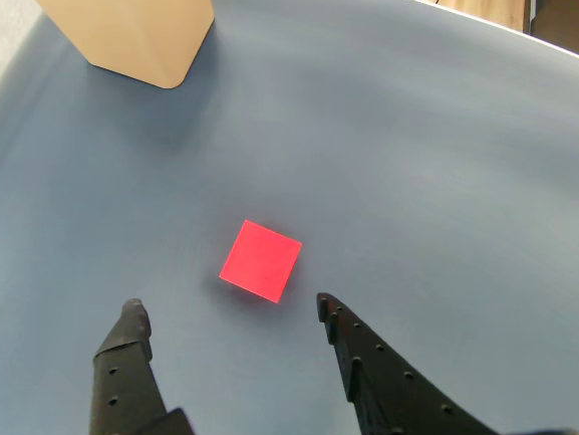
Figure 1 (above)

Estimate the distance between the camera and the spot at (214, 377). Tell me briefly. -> I'd estimate 17.5 centimetres.
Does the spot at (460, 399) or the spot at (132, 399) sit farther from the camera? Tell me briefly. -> The spot at (460, 399), it's more distant.
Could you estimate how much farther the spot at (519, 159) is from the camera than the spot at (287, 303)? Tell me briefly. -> Approximately 3.4 centimetres.
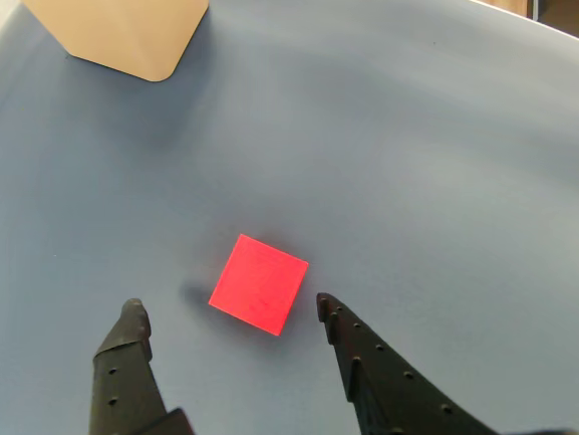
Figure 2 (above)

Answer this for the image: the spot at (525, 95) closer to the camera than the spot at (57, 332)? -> no
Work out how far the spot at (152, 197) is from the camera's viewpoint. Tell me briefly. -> 15.7 centimetres or so.
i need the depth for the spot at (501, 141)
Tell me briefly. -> I'd estimate 17.9 centimetres.
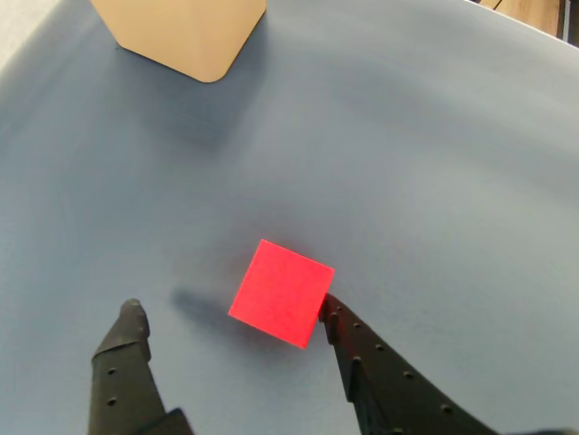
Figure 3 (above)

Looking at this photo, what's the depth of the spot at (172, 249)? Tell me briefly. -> It's 14.8 centimetres away.
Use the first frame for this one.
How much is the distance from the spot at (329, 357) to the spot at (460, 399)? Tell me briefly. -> Straight line: 9.9 centimetres.
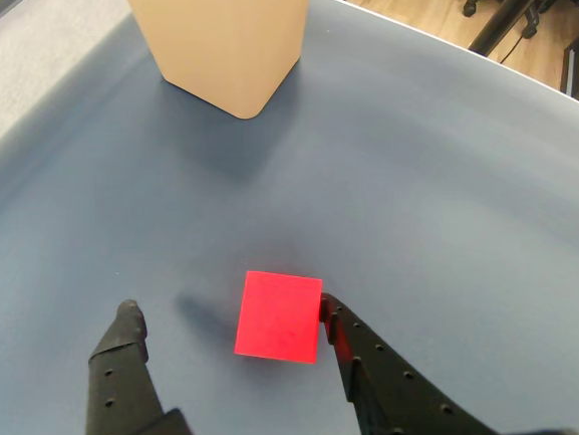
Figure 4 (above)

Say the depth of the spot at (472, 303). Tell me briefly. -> About 16.3 centimetres from the camera.
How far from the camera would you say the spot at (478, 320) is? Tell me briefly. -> 16.1 centimetres, roughly.
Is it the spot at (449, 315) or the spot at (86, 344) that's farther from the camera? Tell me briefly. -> The more distant is the spot at (449, 315).
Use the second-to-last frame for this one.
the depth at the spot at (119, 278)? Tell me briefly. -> It's 14.3 centimetres away.
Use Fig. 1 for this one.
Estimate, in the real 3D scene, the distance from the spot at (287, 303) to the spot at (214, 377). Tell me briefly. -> That's roughly 7.4 centimetres.
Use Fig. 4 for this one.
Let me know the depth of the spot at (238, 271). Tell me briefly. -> It's roughly 15.5 centimetres from the lens.
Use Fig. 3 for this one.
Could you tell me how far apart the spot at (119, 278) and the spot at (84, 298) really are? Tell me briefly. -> It comes to 2.4 centimetres.
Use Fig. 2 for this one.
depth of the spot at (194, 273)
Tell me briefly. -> Roughly 15.0 centimetres from the viewpoint.
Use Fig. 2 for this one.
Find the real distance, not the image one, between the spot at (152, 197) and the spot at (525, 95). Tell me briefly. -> Looks like 26.8 centimetres.
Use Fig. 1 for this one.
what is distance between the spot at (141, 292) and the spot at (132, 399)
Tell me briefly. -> Roughly 13.7 centimetres in a straight line.
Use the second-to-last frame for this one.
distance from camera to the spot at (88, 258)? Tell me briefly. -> Roughly 14.4 centimetres.
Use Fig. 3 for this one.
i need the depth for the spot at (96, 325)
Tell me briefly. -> Looks like 13.8 centimetres.
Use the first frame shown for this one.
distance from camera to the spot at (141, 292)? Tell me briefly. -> It's 18.2 centimetres away.
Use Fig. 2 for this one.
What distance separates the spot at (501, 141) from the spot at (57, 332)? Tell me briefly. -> Around 31.3 centimetres.
